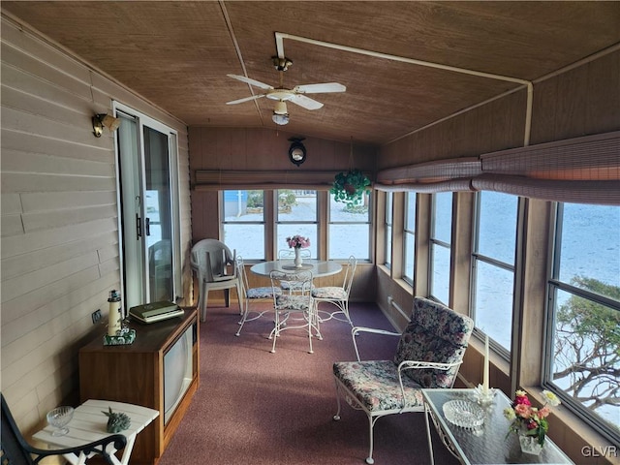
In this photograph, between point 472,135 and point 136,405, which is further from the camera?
point 472,135

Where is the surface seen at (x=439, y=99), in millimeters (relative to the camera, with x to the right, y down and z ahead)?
(920, -947, 2875)

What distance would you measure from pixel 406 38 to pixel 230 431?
2686 millimetres

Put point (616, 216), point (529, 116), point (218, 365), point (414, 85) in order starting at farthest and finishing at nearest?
point (218, 365)
point (414, 85)
point (529, 116)
point (616, 216)

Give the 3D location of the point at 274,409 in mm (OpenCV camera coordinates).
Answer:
(-272, 1362, 3113)

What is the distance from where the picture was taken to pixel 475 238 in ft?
10.7

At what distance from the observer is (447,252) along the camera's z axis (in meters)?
3.80

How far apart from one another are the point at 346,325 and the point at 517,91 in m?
3.35

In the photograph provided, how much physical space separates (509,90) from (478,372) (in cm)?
194

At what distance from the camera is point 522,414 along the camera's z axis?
176cm

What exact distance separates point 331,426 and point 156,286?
2.29m

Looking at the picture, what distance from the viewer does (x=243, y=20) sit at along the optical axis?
2.07m

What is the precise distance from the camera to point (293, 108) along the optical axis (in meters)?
4.13

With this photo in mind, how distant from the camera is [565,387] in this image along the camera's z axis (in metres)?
2.22

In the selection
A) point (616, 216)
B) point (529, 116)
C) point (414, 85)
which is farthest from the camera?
point (414, 85)

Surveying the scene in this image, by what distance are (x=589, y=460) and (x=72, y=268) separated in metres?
2.89

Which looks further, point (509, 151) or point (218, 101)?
point (218, 101)

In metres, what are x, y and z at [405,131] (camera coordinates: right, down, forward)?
(1.00, -1.06, 4.24)

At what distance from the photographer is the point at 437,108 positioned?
3117mm

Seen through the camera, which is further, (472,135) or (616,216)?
(472,135)

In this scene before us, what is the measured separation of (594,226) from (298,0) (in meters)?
1.77

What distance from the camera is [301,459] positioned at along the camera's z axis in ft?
8.34

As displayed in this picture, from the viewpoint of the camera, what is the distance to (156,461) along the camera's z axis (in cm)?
246
